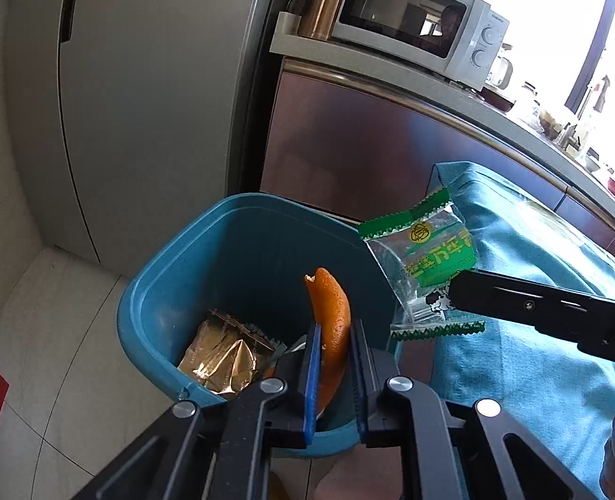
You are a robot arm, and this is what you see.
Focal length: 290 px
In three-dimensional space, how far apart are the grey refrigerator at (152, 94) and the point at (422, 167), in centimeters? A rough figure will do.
About 57cm, straight-line.

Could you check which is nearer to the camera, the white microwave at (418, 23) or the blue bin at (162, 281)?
Going with the blue bin.

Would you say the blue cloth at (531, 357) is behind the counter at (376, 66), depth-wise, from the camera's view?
no

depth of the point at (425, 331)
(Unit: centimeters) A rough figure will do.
Estimated at 13cm.

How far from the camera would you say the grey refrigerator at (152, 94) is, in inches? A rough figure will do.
Around 17in.

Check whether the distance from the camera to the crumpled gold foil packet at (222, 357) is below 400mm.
yes

